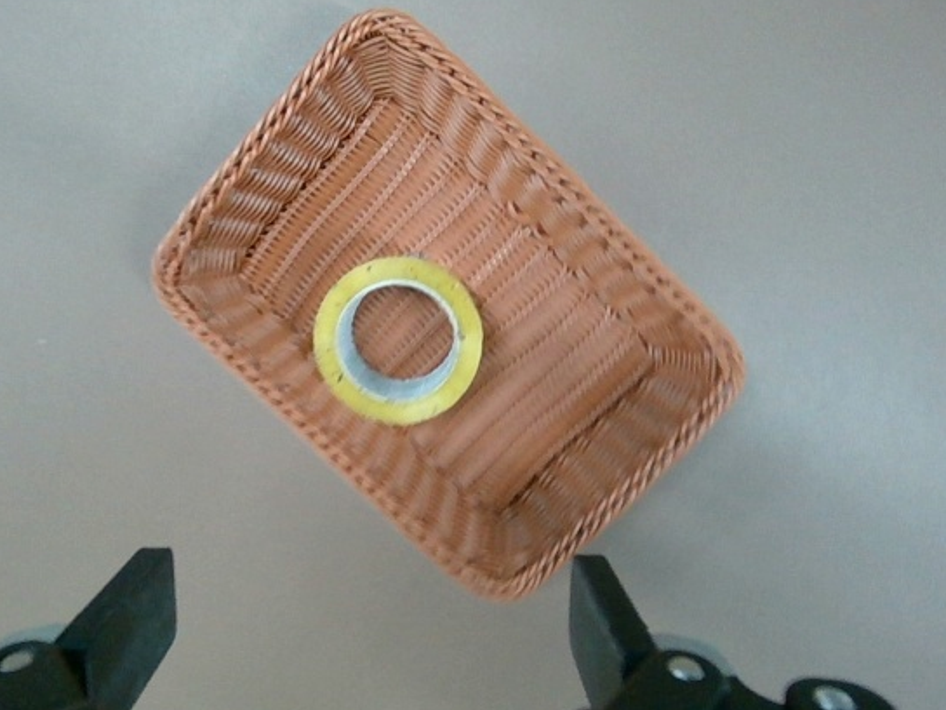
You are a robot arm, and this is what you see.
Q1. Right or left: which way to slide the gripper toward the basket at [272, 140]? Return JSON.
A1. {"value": "left"}

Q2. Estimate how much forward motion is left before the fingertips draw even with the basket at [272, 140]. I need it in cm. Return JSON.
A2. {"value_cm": 28.0}

